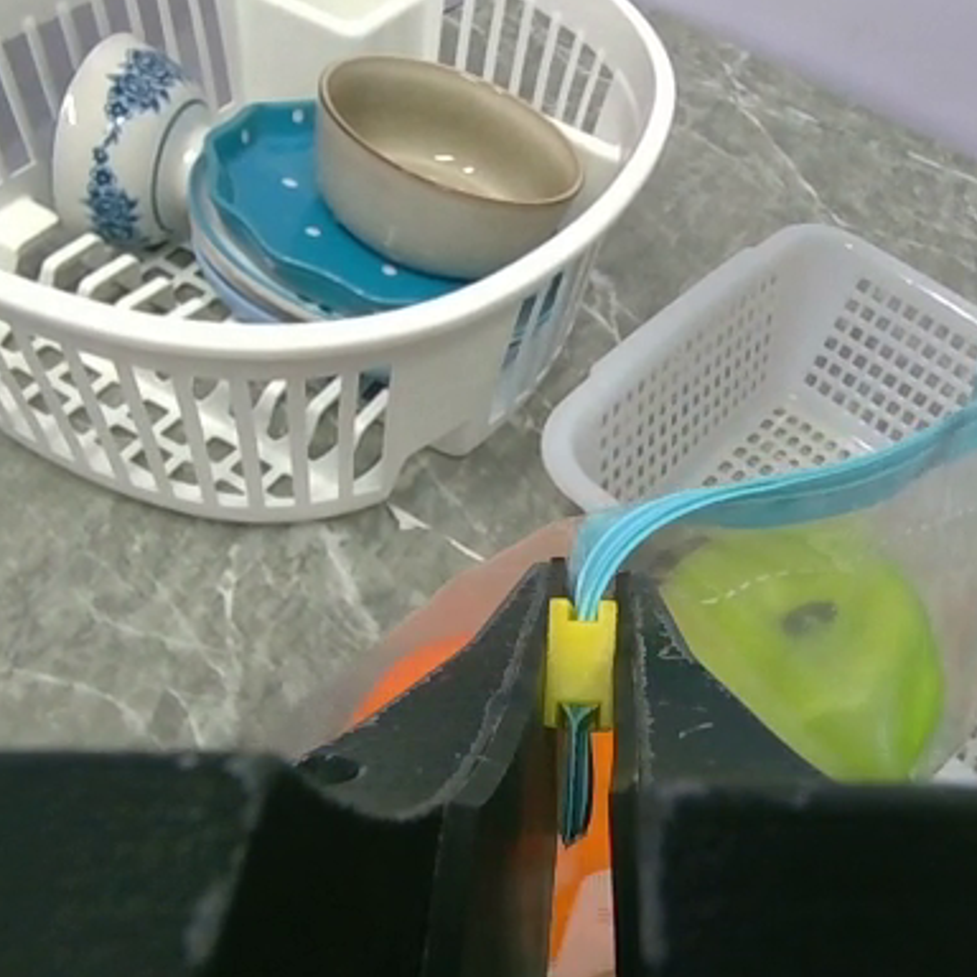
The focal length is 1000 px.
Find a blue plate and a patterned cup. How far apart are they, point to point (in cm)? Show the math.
Blue plate: pixel (270, 176), depth ≈ 53.5 cm
Patterned cup: pixel (110, 113), depth ≈ 50.0 cm
Gap across the image ≈ 7.3 cm
Depth gap = 53.5 - 50.0 = 3.5 cm
Total distance = sqrt(gap across the image^2 + depth gap^2) = sqrt(7.3^2 + 3.5^2) = 8.1 cm
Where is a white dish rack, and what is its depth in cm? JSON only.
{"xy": [131, 405], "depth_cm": 40.6}
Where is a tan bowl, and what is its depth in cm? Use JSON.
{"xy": [443, 159], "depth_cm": 59.1}
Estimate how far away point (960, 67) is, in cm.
87.0
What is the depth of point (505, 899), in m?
0.074
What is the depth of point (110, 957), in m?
0.030
